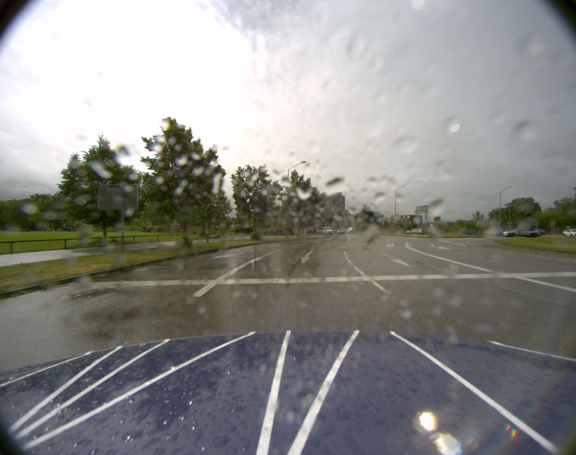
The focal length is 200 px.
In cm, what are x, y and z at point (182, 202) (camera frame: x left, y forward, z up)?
(871, 1652, 226)

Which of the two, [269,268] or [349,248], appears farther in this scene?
[349,248]

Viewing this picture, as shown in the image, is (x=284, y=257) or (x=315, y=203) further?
(x=315, y=203)

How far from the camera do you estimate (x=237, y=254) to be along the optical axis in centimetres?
1286

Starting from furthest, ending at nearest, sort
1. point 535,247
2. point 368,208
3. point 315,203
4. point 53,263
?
point 368,208 > point 315,203 > point 535,247 > point 53,263

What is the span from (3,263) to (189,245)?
25.4 ft

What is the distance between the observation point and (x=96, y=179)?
15145mm

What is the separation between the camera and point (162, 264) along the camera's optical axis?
31.6ft

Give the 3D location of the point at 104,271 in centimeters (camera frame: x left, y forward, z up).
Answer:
(670, 732, -150)

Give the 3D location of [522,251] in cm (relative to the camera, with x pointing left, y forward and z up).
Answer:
(-1447, 1256, -135)

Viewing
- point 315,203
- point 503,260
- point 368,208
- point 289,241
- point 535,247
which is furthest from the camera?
point 368,208

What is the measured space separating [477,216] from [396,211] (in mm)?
26699

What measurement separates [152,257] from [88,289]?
5.80m

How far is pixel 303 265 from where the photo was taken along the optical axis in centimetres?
886

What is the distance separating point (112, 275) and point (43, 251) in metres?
9.82

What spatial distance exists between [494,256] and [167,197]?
20457 millimetres

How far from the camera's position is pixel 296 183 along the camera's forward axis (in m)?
32.2

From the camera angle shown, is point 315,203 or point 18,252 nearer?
point 18,252

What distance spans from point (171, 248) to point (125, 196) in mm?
6944

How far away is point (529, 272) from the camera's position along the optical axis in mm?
7287

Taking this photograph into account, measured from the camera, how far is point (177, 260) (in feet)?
34.6

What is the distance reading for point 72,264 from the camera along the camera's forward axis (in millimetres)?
9012

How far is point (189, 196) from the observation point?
16.0 metres
